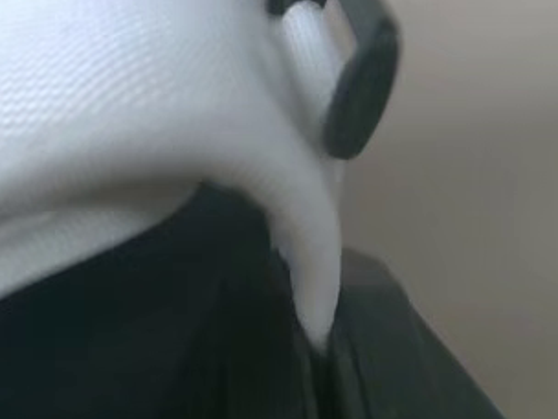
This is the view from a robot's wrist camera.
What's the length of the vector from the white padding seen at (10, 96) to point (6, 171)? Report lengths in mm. Approx. 10 mm.
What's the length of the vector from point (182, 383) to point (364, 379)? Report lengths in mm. Approx. 16 mm.
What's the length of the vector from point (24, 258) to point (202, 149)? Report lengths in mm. Approx. 20 mm.
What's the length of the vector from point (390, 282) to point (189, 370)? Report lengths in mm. Approx. 24 mm.
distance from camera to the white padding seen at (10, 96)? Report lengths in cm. Approx. 7.2 cm.
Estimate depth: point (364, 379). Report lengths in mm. Approx. 64 mm.
